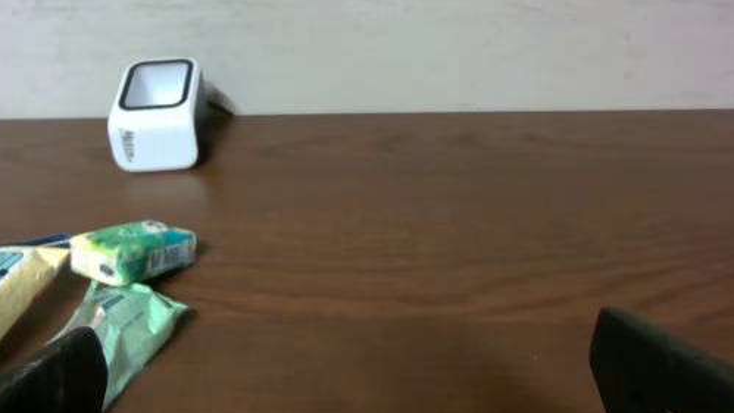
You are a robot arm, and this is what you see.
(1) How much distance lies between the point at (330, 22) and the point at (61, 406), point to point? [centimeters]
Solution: 51.8 centimeters
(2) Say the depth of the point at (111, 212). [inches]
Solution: 16.8 inches
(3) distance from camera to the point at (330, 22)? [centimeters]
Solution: 53.2 centimeters
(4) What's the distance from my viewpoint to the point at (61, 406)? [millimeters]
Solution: 73 millimeters
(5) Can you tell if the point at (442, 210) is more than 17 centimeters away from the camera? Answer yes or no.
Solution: Yes
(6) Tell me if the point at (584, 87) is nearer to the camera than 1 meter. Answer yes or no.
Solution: Yes
